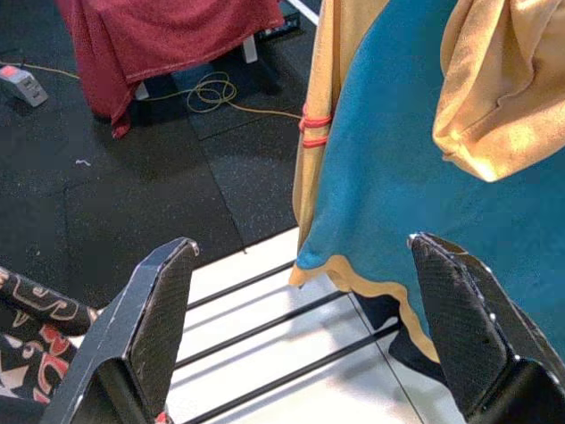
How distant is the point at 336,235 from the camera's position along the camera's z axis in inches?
20.47

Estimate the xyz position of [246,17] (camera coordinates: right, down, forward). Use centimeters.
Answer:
(-10.8, -58.5, 108.1)

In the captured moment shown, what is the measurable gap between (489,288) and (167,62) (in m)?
1.234

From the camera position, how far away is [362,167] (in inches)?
16.37

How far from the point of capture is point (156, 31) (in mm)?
1071

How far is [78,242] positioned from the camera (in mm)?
1010

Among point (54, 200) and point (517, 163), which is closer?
point (517, 163)

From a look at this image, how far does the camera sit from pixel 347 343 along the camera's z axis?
0.809 metres

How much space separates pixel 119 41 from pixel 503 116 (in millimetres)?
1156

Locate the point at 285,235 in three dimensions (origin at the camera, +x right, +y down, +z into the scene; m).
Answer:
(0.006, 0.063, 0.978)

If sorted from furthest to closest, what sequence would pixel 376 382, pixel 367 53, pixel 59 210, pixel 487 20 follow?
pixel 59 210
pixel 376 382
pixel 367 53
pixel 487 20

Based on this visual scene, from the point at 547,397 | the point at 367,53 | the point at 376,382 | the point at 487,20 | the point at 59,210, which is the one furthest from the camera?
the point at 59,210

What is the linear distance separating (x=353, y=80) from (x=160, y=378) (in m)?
0.331

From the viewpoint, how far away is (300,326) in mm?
844

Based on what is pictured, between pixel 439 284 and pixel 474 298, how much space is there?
14 millimetres

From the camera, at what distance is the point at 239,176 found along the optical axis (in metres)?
1.122

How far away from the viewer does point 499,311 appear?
73 mm

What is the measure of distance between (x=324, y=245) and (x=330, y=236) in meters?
0.022

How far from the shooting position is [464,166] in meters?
0.242

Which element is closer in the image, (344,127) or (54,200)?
(344,127)

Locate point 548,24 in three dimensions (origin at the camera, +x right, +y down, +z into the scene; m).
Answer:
(0.141, -0.100, 0.190)
